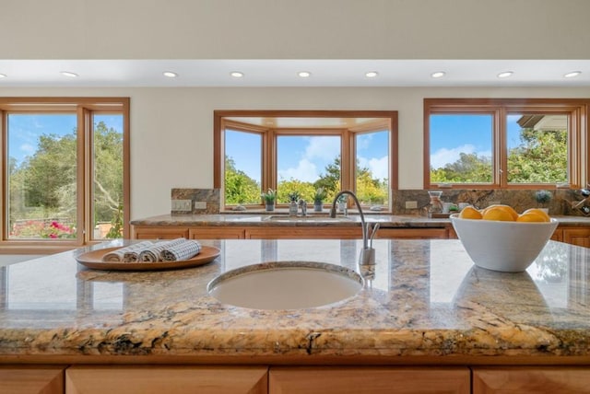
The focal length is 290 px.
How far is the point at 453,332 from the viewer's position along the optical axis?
49 cm

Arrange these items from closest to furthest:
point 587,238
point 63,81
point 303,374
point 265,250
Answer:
1. point 303,374
2. point 265,250
3. point 587,238
4. point 63,81

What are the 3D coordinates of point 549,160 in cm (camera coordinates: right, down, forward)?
(269, -38, 308)

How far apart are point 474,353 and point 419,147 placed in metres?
2.81

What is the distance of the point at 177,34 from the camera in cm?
229

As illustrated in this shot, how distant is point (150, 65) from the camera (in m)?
2.42

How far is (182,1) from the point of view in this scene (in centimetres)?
227

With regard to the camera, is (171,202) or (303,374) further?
(171,202)

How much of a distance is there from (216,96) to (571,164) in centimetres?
378

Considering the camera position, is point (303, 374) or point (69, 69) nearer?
point (303, 374)

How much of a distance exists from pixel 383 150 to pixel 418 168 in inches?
17.0

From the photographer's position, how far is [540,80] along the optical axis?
2748mm

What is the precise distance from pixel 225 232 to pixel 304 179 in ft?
4.01

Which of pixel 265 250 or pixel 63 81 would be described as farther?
pixel 63 81

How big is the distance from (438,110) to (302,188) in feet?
5.44

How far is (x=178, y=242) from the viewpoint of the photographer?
104 centimetres

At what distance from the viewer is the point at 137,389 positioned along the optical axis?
1.68 feet

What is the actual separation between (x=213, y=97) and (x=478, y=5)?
2439mm

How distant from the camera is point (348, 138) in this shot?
10.9 ft

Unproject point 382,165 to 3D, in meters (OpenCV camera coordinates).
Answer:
(0.96, -0.35, 3.21)

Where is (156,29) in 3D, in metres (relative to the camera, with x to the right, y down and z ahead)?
(-1.09, -1.31, 2.28)

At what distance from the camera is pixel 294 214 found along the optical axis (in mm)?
3018

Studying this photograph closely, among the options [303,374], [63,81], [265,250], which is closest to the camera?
[303,374]
